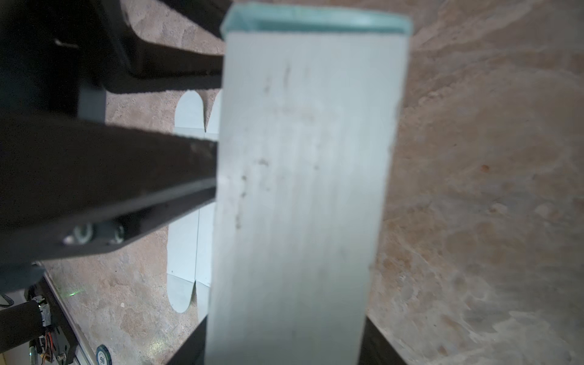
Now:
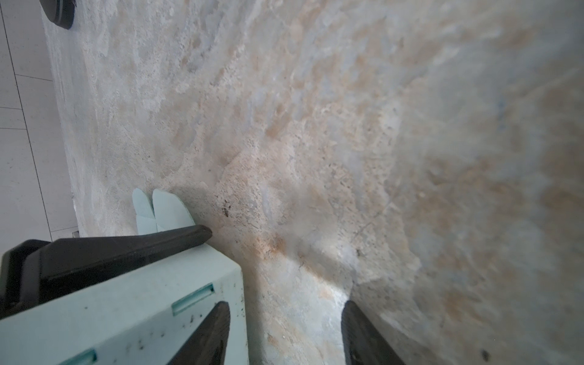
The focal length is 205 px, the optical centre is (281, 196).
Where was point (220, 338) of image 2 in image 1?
on the gripper
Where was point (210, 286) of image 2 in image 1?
moved
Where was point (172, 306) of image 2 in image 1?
moved
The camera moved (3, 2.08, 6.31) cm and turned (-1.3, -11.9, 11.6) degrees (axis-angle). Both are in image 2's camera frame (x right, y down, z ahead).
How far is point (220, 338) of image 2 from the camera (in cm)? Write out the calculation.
In image 1: it moves with the camera, so can't triangulate
Depth: about 8.0 cm
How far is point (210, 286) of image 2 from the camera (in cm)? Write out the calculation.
In image 1: it moved, so can't triangulate
Depth: about 10.7 cm
